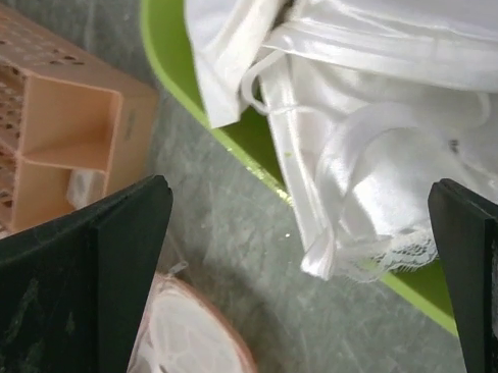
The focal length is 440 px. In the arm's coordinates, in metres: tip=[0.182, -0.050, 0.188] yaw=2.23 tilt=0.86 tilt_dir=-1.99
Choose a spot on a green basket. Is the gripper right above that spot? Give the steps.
Green basket: at (246, 138)
Where the gripper would land: (434, 128)
Gap right in the picture ≈ -0.105 m
Gap up in the picture ≈ -0.005 m
Picture right, in the arm's axes = (cos(yaw), sin(yaw)) = (cos(2.23), sin(2.23)) = (-0.612, 0.790)
Picture up, in the arm's axes = (-sin(yaw), cos(yaw)) = (-0.790, -0.612)
Move = gap right × picture right + gap up × picture up = -0.105 × (-0.612, 0.790) + (-0.005) × (-0.790, -0.612) = (0.068, -0.080) m
New position = tip + move = (0.182, -0.050) + (0.068, -0.080) = (0.250, -0.130) m
Length of the move = √(0.068² + (-0.080)²) = 0.105 m
Lined up (within 0.02 m)? 0.105 ≥ 0.02, so no
